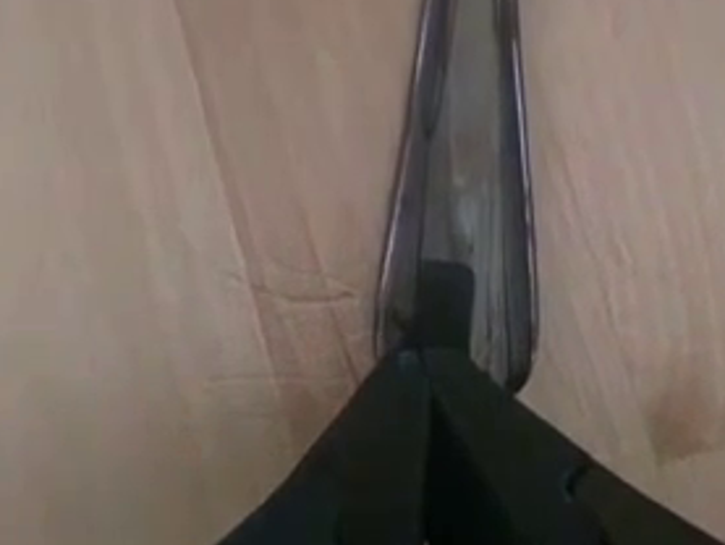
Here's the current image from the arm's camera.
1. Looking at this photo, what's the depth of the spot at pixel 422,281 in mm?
115 millimeters
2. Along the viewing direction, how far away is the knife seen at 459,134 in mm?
119 millimeters
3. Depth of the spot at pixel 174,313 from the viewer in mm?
115 millimeters
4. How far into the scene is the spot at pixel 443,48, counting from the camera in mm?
120 millimeters
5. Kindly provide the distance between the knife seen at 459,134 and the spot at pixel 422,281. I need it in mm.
21 millimeters
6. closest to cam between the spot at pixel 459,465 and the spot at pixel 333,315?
The spot at pixel 459,465
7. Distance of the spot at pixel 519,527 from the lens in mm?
66 millimeters
